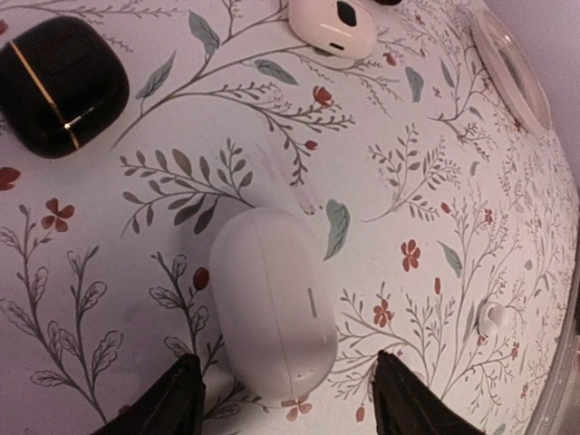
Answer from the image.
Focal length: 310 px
With the charging case @ x=272, y=304 as the goal, is the required motion of the black case @ x=59, y=86 to the left or to the right in the image?
Answer:
Right.
On the screen, to get to the charging case @ x=272, y=304, which vertical direction does the black case @ x=59, y=86 need to take?
Answer:
Down.
